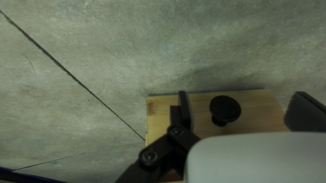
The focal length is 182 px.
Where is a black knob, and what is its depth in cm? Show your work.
Position in the image: (224, 108)
Opposite edges: (218, 95), (230, 122)
Size in the image = √((230 - 218)² + (122 - 95)²) = 30 px
Physical size ≈ 3.0 cm
Depth = focal length · physical size / size in the image = 182 · 3.0 / 30 = 18.2 cm
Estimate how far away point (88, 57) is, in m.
0.170
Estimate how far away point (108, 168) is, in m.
0.444
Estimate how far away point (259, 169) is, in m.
0.066
